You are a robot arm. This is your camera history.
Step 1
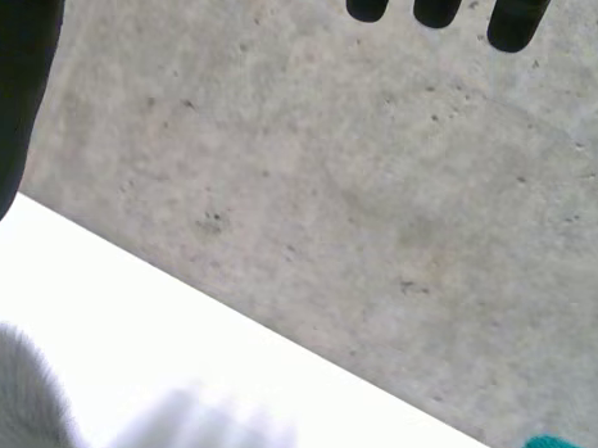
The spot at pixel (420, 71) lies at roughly 473 millimetres from the camera.
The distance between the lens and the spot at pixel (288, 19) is 478 millimetres.
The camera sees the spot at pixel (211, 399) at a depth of 362 millimetres.
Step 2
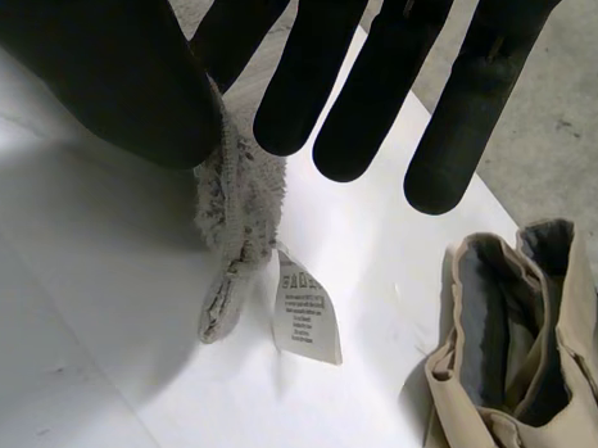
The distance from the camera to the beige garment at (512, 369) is 306 millimetres.
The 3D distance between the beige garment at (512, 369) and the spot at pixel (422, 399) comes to 85 millimetres.
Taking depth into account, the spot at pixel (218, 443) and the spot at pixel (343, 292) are 111 millimetres apart.
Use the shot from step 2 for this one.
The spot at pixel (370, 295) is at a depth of 273 millimetres.
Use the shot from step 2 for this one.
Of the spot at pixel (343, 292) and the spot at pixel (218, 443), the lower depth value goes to the spot at pixel (218, 443).
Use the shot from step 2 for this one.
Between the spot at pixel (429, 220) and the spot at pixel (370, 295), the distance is 146 millimetres.
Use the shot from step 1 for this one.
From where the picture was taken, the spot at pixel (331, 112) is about 488 millimetres away.
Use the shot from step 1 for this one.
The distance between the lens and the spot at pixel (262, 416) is 374 millimetres.
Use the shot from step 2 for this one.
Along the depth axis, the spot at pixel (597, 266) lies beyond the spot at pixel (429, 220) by 209 millimetres.
